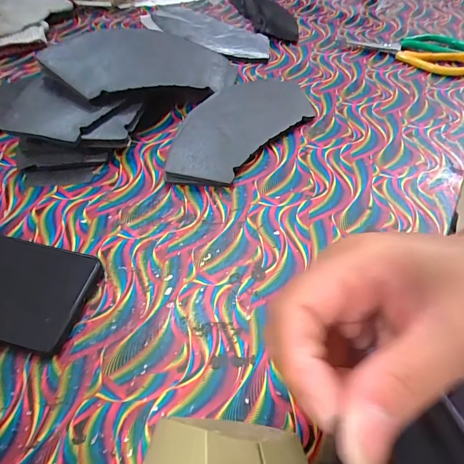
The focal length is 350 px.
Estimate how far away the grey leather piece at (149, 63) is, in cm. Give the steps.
Edges: (45, 67), (222, 56)
True size ≈ 19.4 cm
Size in pixels = √((222 − 45)² + (67 − 56)²) = 177 px
Distance = focal length × true size ÷ size in pixels = 350 × 19.4 ÷ 177 = 38.4 cm
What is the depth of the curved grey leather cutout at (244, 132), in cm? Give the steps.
Edges: (168, 181), (293, 81)
True size ≈ 17.4 cm
Size in pixels = √((293 − 168)² + (181 − 81)²) = 160 px
Distance = focal length × true size ÷ size in pixels = 350 × 17.4 ÷ 160 = 38.1 cm
